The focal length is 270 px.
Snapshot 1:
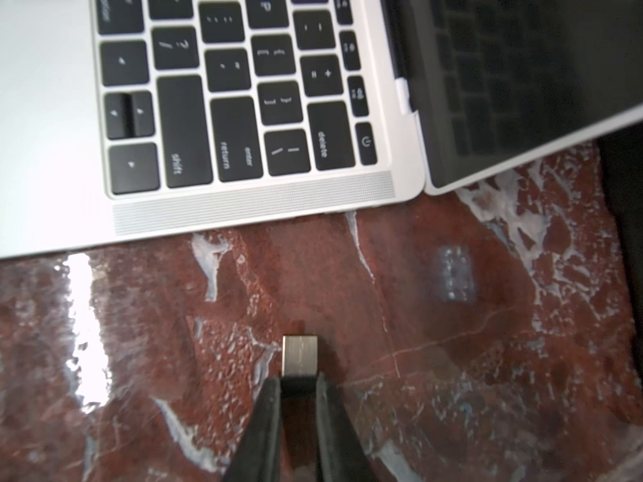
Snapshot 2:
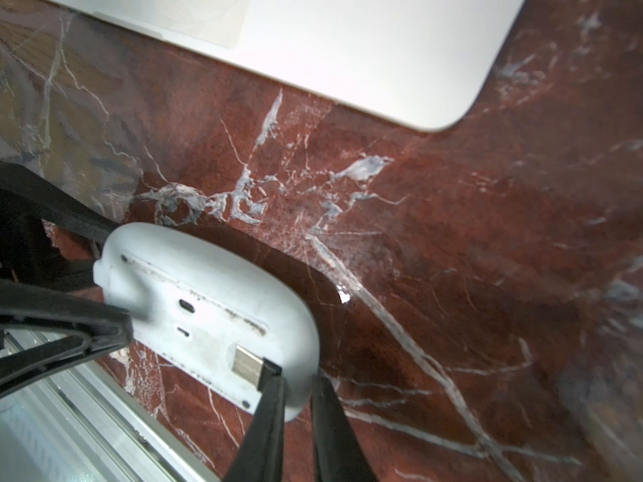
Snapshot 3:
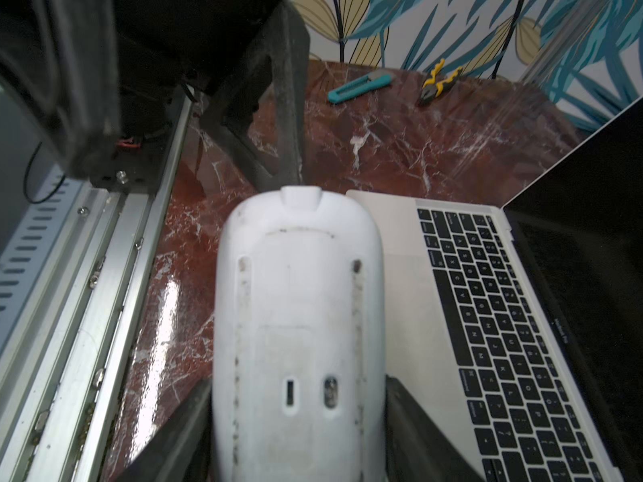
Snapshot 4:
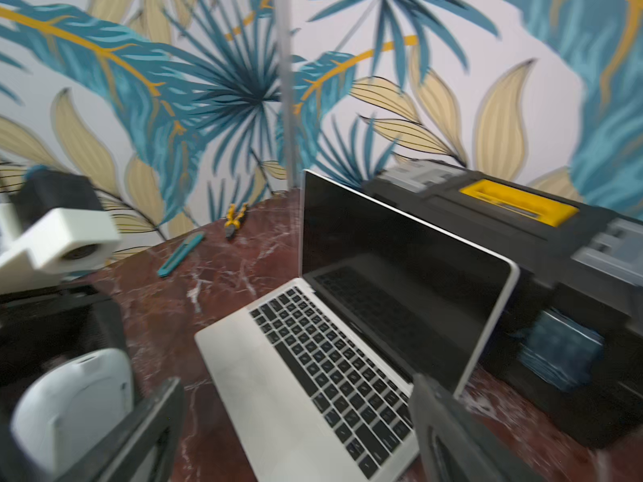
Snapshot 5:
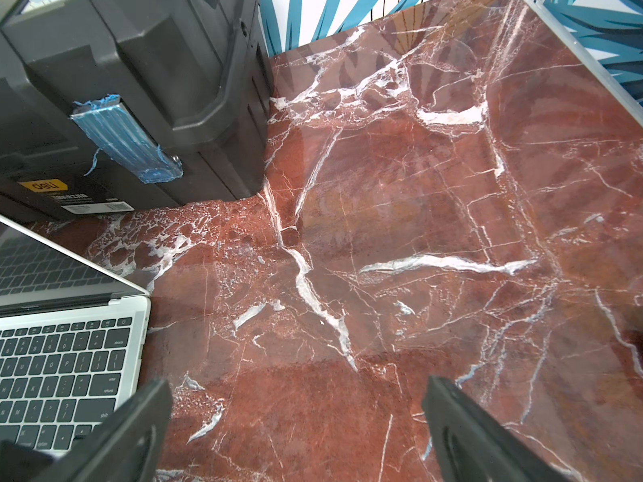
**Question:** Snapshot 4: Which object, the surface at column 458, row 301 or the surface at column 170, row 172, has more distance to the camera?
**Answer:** surface at column 170, row 172

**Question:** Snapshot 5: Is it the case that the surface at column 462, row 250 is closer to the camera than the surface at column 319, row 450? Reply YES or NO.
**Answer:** NO

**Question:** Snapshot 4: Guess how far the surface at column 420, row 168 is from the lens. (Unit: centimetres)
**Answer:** 50.4

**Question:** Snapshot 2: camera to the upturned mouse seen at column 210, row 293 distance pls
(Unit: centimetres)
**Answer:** 9.9

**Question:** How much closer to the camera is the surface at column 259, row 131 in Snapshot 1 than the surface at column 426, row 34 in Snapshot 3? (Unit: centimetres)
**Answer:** 47.7

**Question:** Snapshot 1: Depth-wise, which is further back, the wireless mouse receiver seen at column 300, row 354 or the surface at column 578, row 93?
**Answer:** wireless mouse receiver seen at column 300, row 354

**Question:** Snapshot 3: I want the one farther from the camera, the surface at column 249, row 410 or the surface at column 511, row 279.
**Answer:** surface at column 511, row 279

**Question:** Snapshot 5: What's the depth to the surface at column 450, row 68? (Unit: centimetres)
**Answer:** 31.7

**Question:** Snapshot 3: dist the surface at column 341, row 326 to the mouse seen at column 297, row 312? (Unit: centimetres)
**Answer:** 1.2

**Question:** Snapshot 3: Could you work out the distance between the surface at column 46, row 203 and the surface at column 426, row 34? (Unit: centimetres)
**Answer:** 70.0

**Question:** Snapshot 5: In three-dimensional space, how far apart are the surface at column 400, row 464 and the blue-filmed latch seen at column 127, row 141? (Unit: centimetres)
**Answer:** 28.7

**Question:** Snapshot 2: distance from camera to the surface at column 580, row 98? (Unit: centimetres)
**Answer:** 7.9

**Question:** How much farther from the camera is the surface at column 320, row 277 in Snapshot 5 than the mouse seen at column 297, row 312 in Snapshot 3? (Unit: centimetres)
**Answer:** 17.2

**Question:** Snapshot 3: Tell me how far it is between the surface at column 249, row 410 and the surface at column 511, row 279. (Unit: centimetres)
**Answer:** 34.5

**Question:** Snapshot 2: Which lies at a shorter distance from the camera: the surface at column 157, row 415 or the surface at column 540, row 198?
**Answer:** surface at column 540, row 198

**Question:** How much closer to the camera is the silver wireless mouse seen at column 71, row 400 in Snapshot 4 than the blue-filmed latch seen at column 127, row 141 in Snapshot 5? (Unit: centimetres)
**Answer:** 6.5

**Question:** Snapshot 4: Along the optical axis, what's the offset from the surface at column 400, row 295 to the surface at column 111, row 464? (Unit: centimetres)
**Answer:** -28.8

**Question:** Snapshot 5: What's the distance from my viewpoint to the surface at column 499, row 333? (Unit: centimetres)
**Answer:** 20.9

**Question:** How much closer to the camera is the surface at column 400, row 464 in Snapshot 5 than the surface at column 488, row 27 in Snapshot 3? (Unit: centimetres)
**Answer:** 40.0

